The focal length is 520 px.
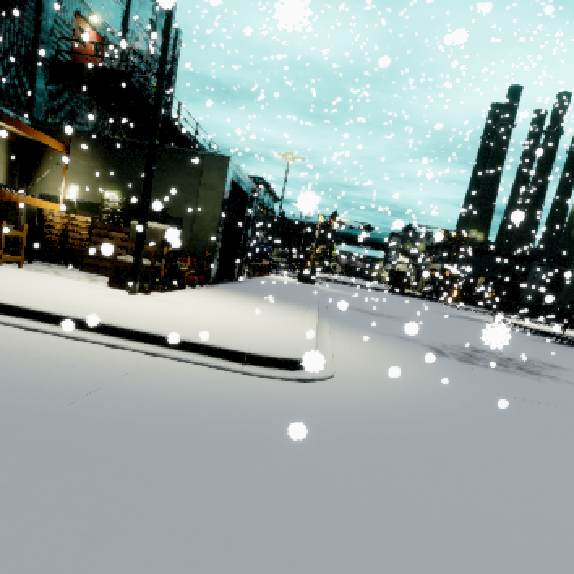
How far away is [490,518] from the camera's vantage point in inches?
164

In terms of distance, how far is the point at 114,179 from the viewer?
68.7ft

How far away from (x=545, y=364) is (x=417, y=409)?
12020mm

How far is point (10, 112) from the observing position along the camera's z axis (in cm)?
1942

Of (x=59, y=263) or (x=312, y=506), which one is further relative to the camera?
(x=59, y=263)

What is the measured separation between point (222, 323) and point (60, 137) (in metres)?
14.4

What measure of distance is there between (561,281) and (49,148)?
98.5 feet

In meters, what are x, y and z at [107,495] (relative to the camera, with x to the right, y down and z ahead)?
(-1.21, 1.41, 3.27)

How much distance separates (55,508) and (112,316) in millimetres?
6231

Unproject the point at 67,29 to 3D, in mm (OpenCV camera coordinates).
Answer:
(-9327, -10601, 23121)

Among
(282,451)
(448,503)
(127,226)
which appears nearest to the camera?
(448,503)

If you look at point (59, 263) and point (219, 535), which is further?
point (59, 263)

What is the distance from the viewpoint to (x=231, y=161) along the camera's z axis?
2079 cm

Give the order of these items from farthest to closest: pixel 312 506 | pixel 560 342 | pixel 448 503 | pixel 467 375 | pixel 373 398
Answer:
pixel 560 342 → pixel 467 375 → pixel 373 398 → pixel 448 503 → pixel 312 506

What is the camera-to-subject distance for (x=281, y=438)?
5.09 meters

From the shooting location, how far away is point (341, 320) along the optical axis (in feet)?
63.9

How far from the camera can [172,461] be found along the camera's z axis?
13.2 ft

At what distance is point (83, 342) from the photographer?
766cm

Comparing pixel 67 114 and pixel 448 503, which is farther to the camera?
pixel 67 114

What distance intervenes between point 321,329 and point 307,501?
1082 centimetres

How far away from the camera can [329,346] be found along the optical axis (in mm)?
11732

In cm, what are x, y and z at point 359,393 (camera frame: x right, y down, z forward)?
(110, 167, 790)

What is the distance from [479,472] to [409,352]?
8.73 meters
